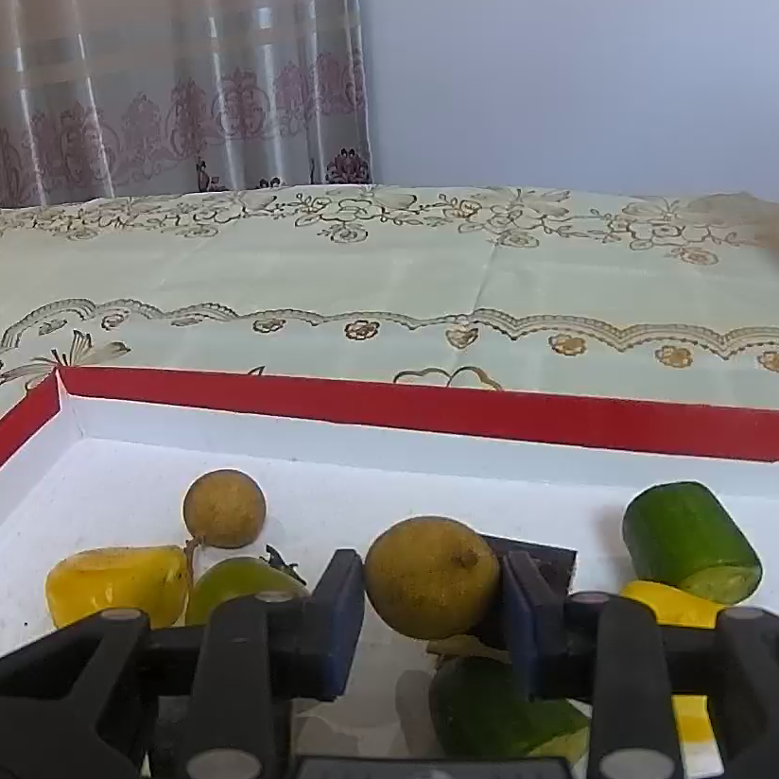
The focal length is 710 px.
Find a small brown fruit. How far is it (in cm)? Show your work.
Location: (223, 505)
Opposite edges: (182, 508), (266, 508)
Apparent span = 266 - 182 = 84 px
Physical span ~ 2.8 cm
Depth = focal length * physical span / apparent span = 710 * 2.8 / 84 = 23.7 cm
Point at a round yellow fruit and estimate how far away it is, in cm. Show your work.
Location: (428, 573)
Opposite edges: (431, 516), (431, 639)
Apparent span = 639 - 516 = 123 px
Physical span ~ 2.4 cm
Depth = focal length * physical span / apparent span = 710 * 2.4 / 123 = 13.9 cm
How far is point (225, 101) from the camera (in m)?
1.10
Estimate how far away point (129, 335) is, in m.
0.38
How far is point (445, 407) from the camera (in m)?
0.25
